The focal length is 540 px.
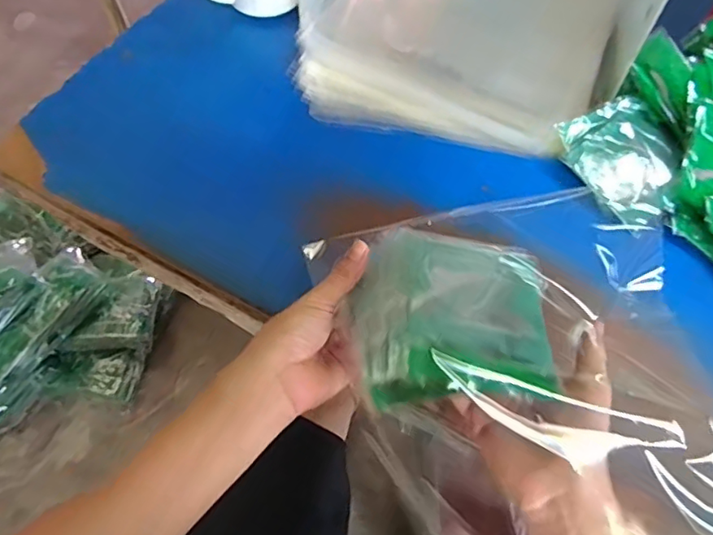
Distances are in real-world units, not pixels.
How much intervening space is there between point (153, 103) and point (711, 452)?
2.130ft

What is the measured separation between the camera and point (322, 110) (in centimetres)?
60.4

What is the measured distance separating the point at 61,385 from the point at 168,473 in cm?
100.2

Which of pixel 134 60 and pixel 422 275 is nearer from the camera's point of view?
pixel 422 275

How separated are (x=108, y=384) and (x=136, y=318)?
0.491 feet

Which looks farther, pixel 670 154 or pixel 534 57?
pixel 534 57

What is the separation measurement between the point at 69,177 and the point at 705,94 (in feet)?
2.19

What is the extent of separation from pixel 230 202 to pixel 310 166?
0.379ft

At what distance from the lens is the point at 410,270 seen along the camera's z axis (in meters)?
0.39

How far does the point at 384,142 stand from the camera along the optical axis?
2.335 feet

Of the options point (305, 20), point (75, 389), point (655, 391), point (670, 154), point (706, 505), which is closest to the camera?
point (706, 505)

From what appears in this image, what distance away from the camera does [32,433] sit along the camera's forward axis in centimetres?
121.5

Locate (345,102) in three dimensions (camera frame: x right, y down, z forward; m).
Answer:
(-0.012, -0.190, 0.608)

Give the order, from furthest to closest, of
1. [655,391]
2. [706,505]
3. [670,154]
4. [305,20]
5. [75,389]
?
[75,389], [305,20], [670,154], [655,391], [706,505]

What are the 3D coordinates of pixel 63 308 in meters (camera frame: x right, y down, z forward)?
(-0.605, 0.081, 1.153)

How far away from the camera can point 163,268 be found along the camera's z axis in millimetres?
555

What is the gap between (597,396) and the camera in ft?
1.23

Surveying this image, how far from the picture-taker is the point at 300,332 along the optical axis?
40.1 cm

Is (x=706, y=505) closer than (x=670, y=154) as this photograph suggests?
Yes

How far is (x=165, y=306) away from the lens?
1302 mm

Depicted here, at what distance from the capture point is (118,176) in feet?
2.04

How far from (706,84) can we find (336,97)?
38.7 cm

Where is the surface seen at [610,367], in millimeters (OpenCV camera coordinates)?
(188, 72, 398)
